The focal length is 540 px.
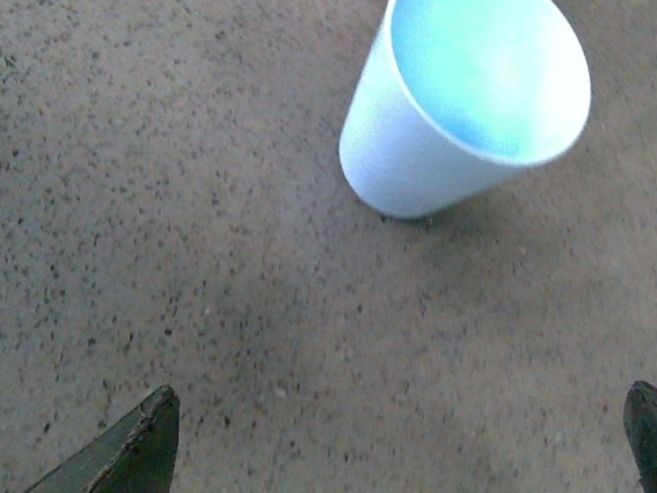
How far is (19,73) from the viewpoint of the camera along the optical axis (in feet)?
0.70

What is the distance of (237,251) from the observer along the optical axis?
0.717 feet

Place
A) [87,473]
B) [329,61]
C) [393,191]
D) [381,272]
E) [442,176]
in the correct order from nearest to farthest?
[87,473]
[442,176]
[393,191]
[381,272]
[329,61]

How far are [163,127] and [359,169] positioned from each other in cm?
8.2

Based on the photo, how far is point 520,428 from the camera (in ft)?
0.76

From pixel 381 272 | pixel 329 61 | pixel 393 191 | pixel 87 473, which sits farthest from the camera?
pixel 329 61

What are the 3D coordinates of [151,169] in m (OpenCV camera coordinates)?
(-0.070, -0.030, 0.218)

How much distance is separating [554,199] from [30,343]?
0.25 metres

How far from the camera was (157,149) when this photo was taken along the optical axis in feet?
0.73

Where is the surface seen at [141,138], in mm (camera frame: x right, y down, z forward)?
(-74, -43, 221)

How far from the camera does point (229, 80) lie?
241 mm

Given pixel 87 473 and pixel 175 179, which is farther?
pixel 175 179

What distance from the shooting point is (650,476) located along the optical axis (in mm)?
88

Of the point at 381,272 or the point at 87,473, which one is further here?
the point at 381,272

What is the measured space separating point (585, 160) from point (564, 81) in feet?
0.38

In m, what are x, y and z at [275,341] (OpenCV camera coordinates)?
(-0.021, 0.038, 0.212)

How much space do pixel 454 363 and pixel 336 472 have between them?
0.228 ft

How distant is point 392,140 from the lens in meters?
0.19

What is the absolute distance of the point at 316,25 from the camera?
0.868ft

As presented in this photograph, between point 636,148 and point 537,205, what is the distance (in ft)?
0.30

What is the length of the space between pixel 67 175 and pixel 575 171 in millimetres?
247

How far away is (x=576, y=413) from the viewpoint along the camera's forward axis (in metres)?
0.24
